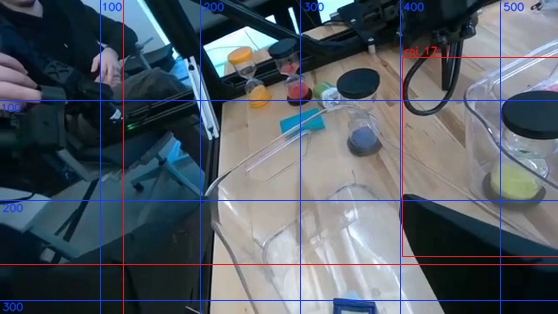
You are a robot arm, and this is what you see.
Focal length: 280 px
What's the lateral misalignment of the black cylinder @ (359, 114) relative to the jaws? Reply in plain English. From here, 0.072 m right.
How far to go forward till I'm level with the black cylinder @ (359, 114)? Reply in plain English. About 0.215 m along the axis.
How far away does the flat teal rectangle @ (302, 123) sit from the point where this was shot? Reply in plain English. It's roughly 0.432 m from the lens.
